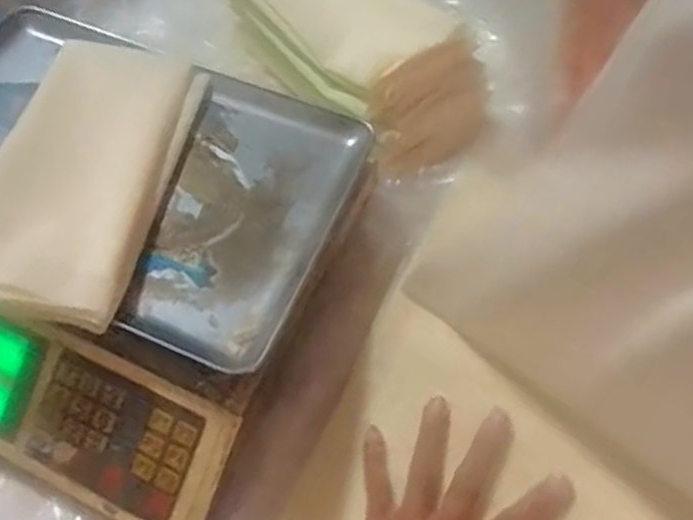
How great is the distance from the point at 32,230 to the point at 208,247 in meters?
0.12

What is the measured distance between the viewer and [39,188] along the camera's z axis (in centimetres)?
46.6

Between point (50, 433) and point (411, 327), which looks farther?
point (411, 327)

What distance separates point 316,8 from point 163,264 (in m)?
0.33

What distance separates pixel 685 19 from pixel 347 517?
35.4 centimetres

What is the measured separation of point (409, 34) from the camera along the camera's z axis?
69.3 cm

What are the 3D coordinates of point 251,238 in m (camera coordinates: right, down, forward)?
(-0.065, -0.015, 0.497)

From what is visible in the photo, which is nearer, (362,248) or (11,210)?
(11,210)

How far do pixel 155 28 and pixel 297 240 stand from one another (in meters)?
0.36

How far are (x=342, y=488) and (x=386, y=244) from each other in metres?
0.19

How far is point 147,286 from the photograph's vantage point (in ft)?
1.51

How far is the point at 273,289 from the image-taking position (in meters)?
0.47

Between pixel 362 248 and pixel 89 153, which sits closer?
pixel 89 153

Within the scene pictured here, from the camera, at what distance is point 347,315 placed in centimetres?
54.9

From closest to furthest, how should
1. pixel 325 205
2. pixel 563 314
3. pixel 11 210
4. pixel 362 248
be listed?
pixel 563 314 < pixel 11 210 < pixel 325 205 < pixel 362 248

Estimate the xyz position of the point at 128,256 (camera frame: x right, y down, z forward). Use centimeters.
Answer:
(-13.9, -0.2, 45.4)

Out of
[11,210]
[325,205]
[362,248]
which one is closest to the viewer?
[11,210]

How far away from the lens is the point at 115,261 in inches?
17.51

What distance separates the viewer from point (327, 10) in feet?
2.22

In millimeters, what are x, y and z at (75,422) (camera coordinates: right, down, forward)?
(-174, 104, 459)

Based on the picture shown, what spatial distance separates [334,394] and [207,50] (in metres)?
0.38

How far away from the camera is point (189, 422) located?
450mm

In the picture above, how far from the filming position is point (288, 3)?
66.1cm
